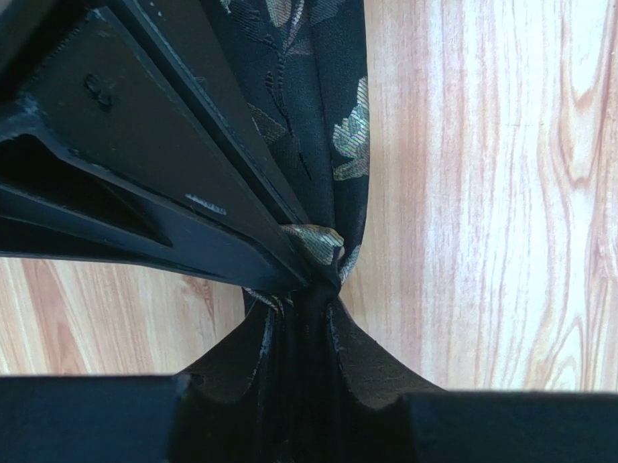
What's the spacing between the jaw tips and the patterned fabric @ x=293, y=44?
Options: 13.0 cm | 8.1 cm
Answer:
8.1 cm
